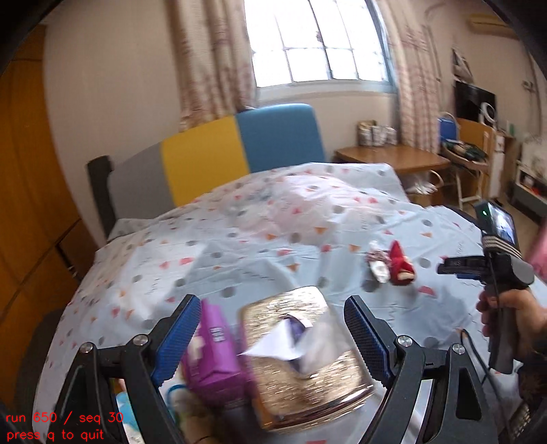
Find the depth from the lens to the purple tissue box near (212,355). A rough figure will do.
approximately 171 mm
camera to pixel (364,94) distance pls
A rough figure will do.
approximately 1057 mm
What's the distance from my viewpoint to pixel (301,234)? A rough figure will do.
approximately 546 mm
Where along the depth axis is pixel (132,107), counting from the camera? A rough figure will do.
approximately 835 mm
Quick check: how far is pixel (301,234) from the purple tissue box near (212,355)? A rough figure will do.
approximately 417 mm
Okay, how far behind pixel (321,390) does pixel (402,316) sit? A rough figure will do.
approximately 137 mm
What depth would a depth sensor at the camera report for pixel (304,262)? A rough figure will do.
approximately 453 mm
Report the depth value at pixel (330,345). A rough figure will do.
approximately 168 mm
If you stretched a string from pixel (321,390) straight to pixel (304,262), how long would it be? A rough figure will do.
approximately 312 mm
